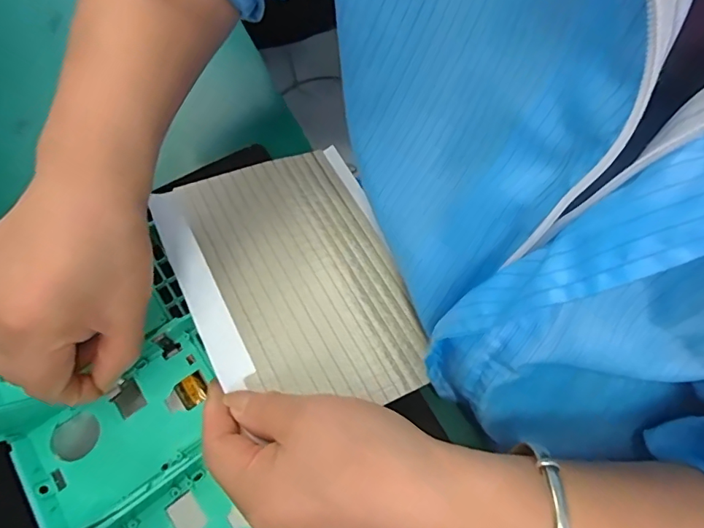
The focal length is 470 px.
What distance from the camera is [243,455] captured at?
0.21 meters

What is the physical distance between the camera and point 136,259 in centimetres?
24.0

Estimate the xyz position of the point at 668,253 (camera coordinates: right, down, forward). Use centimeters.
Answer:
(8.6, -0.3, 12.5)

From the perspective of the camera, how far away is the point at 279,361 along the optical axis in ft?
0.87

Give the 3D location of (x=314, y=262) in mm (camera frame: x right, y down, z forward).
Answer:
(-24, -1, 312)

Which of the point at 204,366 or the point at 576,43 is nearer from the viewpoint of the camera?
the point at 576,43

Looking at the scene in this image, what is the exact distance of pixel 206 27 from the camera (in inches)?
10.74

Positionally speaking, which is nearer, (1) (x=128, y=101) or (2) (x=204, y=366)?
(1) (x=128, y=101)

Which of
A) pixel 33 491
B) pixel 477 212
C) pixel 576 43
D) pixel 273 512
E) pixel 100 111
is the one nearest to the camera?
pixel 576 43

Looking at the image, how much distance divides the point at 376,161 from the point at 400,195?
2.3cm

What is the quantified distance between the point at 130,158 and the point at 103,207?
0.03m

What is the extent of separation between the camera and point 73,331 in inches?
8.73

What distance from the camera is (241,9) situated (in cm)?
28.8

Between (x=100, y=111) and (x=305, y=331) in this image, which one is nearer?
(x=100, y=111)

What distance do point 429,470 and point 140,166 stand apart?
200mm

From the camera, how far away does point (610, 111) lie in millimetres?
147

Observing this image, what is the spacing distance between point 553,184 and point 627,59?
4.9cm

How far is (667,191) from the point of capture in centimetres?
12.4

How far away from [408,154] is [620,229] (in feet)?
0.41

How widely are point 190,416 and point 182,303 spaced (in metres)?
0.07

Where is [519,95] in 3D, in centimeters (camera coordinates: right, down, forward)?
(6.7, -6.8, 18.5)

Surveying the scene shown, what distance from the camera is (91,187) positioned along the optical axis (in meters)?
0.23

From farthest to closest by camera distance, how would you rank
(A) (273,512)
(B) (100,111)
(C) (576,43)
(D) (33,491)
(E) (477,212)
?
(D) (33,491) → (B) (100,111) → (E) (477,212) → (A) (273,512) → (C) (576,43)
